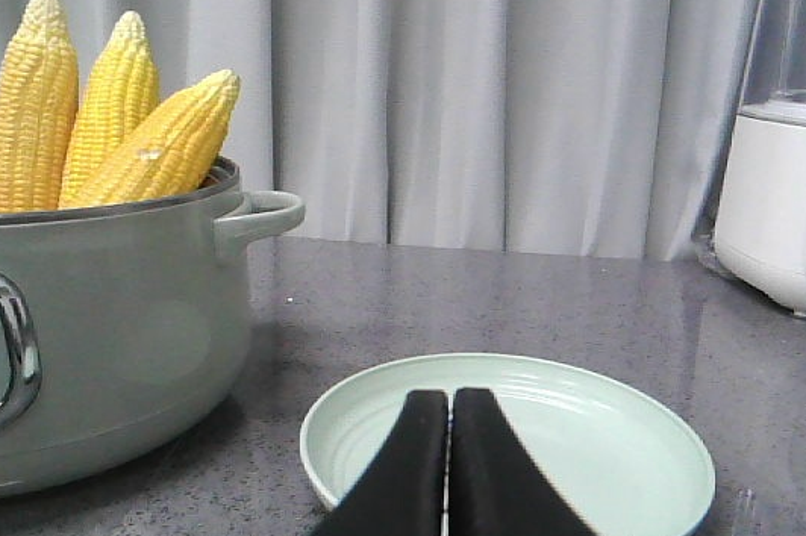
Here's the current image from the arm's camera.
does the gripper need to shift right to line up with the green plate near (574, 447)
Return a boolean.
true

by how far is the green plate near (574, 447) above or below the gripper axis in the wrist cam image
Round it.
17 centimeters down

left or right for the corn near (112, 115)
left

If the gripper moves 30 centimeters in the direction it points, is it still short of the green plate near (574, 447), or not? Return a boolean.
false

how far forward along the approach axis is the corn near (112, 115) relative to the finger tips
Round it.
35 centimeters

